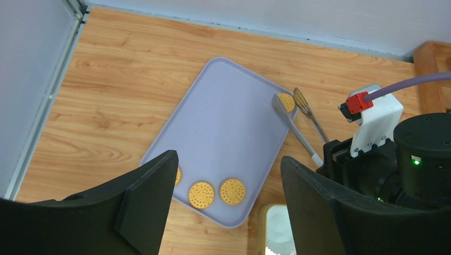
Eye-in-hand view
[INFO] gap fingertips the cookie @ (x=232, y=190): 11 inches
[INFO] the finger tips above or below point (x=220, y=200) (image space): above
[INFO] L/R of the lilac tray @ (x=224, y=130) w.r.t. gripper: left
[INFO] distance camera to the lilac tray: 18 inches
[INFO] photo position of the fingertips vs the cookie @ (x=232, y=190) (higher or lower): higher
